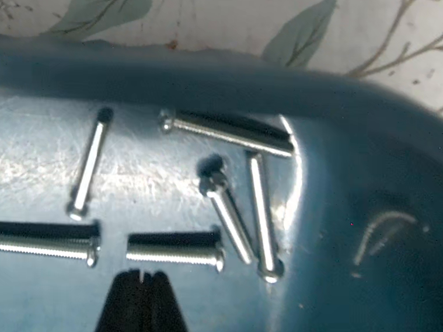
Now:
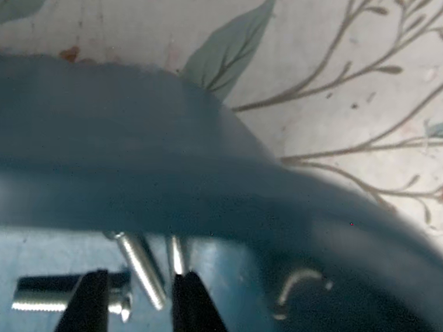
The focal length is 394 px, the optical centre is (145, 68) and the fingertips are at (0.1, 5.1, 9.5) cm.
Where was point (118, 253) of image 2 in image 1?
[212, 211]
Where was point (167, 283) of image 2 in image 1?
[253, 240]
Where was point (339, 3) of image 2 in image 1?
out of view
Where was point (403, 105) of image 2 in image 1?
out of view
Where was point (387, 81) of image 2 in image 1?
out of view
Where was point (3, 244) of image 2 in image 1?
[118, 203]
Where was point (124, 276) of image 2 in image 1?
[216, 235]
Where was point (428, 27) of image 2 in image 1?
out of view
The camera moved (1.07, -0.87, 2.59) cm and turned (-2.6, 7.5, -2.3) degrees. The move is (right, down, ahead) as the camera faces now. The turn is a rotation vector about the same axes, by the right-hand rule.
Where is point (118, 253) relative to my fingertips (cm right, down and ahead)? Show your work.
Same point in image 1: (212, 211)
Lens distortion: small
With the camera's turn undone = (212, 211) rotated by (2.6, -7.5, 2.3) degrees = (154, 191)
Shift in y = 191 − 253 = -62 px
Pixels from centre = 191 − 68 = 123 px
Depth = (focal length × move down − pixels from centre × move ahead) ÷ shift = (394 × (-0.87) − 123 × 2.59) ÷ (-62) = (-342.78 − 318.57) ÷ (-62) = -661.35 ÷ (-62) = 10.7 cm
Right of the camera ≈ -0.7 cm
Down from the camera ≈ 4.7 cm
Offset = (right, down, depth) − fingertips = (-0.7, 4.7, 10.7) − (0.1, 5.1, 9.5) = (-0.8, -0.4, 1.2) cm
Between the fingers? maybe
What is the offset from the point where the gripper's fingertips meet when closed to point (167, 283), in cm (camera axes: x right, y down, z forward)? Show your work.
Same point in image 1: (253, 240)
Lens distortion: small
With the camera's turn undone = (253, 240) rotated by (2.6, -7.5, 2.3) degrees = (191, 218)
Shift in y = 218 − 283 = -65 px
Pixels from centre = 218 − 68 = 150 px
Depth = (focal length × move down − pixels from centre × move ahead) ÷ shift = (394 × (-0.87) − 150 × 2.59) ÷ (-65) = (-342.78 − 388.5) ÷ (-65) = -731.28 ÷ (-65) = 11.3 cm
Right of the camera ≈ 0.6 cm
Down from the camera ≈ 5.8 cm
Offset = (right, down, depth) − fingertips = (0.6, 5.8, 11.3) − (0.1, 5.1, 9.5) = (0.5, 0.7, 1.8) cm
Between the fingers? maybe
